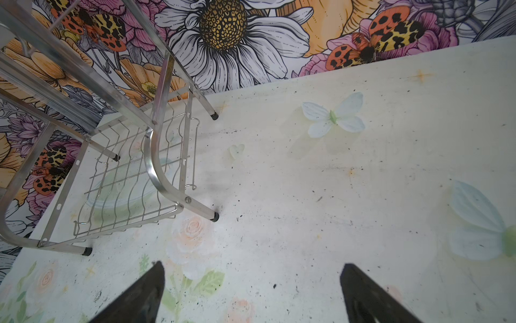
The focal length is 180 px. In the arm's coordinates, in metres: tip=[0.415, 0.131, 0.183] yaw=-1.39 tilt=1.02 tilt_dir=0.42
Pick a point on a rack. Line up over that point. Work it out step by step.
Rack: at (156, 157)
Going straight down, the gripper lands at: (298, 276)
Offset right in the image ≈ -0.132 m
Offset up in the image ≈ 0.118 m
Image right, in the arm's axes = (cos(yaw), sin(yaw)) = (cos(-1.39), sin(-1.39)) = (0.180, -0.984)
Image up, in the arm's axes = (-sin(yaw), cos(yaw)) = (0.984, 0.180)
Move = offset right · image right + offset up · image up = -0.132 · (0.180, -0.984) + 0.118 · (0.984, 0.180) = (0.092, 0.151) m
Target = tip + move = (0.415, 0.131) + (0.092, 0.151) = (0.507, 0.282) m
Length of the move = √(0.092² + 0.151²) = 0.177 m
Lined up before the move (within 0.02 m)? 0.177 ≥ 0.02, so no
